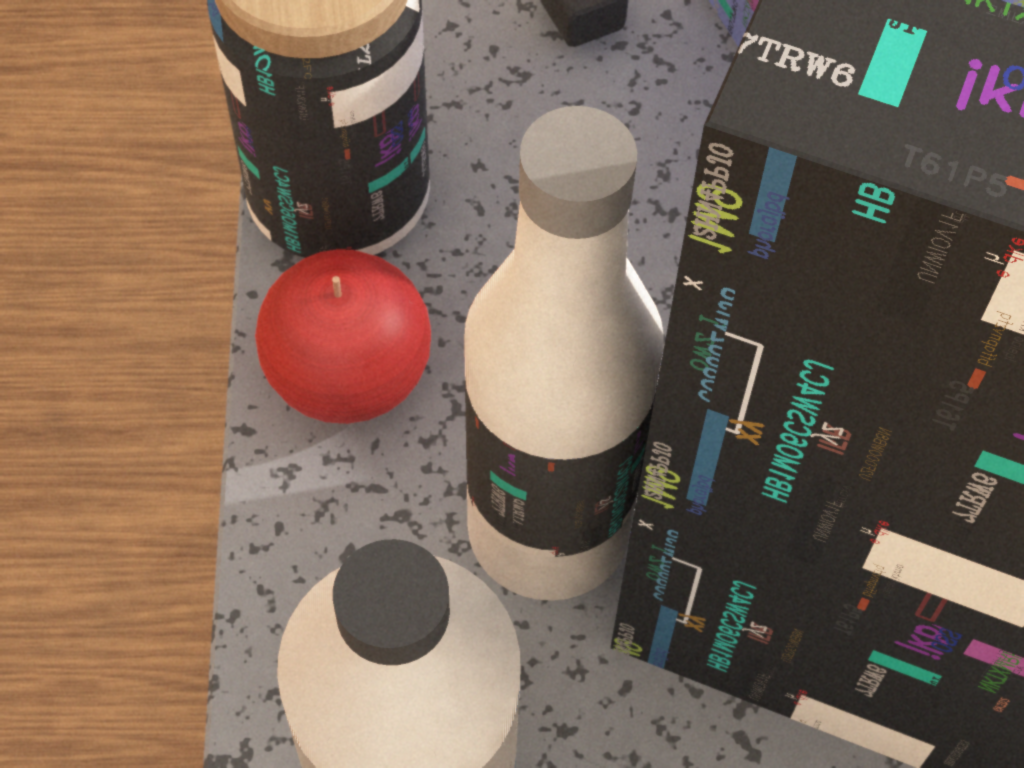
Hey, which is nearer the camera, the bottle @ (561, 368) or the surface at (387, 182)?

bottle @ (561, 368)

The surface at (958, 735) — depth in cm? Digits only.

58.0

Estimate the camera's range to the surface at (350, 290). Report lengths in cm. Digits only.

63.8

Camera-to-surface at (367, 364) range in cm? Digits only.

63.5

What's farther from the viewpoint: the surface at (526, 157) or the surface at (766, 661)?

surface at (766, 661)

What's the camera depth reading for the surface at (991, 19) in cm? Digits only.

38.1

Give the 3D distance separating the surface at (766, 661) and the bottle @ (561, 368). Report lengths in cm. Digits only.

14.3

